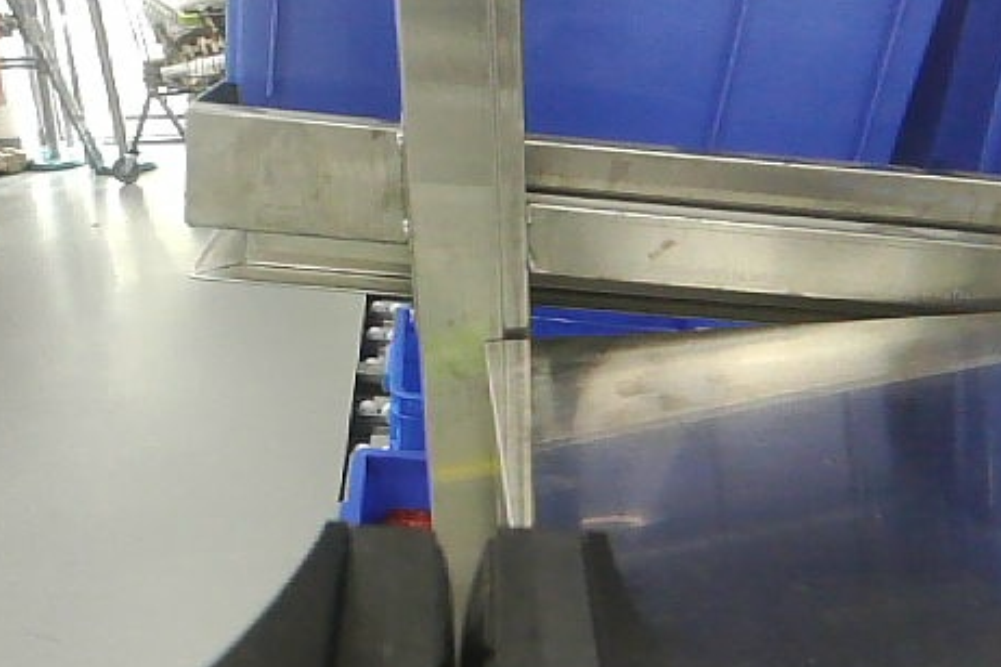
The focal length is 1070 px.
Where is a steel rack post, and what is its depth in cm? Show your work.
Location: (456, 219)
Endpoints: (411, 257), (524, 251)
Size in pixels = √((524 − 411)² + (257 − 251)²) = 113 px
True size ≈ 6.1 cm
Distance from the camera = focal length × true size / size in pixels = 1070 × 6.1 / 113 = 57.8 cm
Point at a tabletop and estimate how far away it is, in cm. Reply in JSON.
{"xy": [889, 611], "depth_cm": 33.7}
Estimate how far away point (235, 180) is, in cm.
61.4
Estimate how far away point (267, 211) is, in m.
0.615
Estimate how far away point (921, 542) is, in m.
0.376
